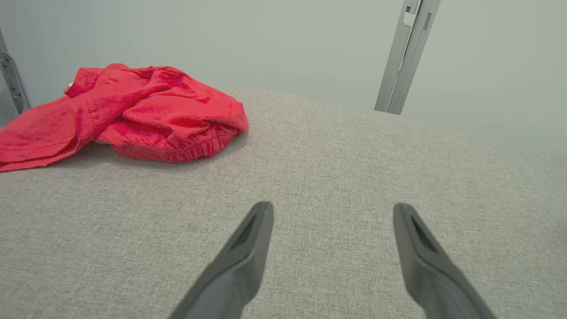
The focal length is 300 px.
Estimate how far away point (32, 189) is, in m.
0.229
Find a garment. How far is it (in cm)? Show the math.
Position in the image: (142, 109)
Endpoints: (10, 122), (242, 106)
Apparent span = √((242 − 10)² + (122 − 106)²) = 233 px
Actual span ≈ 22.1 cm
Distance from the camera = focal length × actual span ÷ apparent span = 300 × 22.1 ÷ 233 = 28.5 cm
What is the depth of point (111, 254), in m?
0.195
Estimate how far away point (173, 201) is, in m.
0.237
